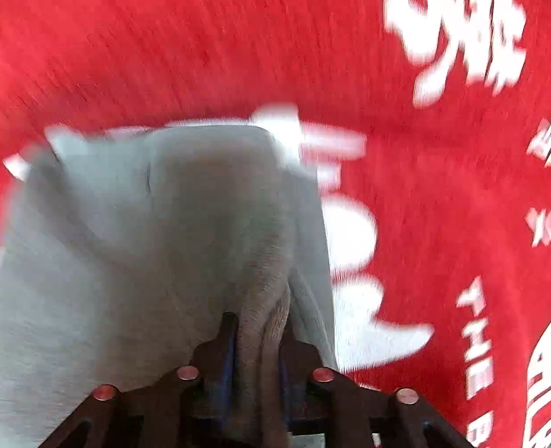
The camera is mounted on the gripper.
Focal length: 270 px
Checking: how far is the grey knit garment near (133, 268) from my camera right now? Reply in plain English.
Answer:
The estimated depth of the grey knit garment near (133, 268) from the camera is 14.8 centimetres.
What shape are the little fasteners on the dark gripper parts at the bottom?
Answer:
They look round.
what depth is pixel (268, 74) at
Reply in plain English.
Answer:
The depth of pixel (268, 74) is 15.5 centimetres.
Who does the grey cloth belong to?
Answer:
Can't tell from the photo.
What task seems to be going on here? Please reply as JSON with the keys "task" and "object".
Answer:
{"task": "gripping or handling a piece of fabric, perhaps to fold or move it", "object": "grey cloth"}
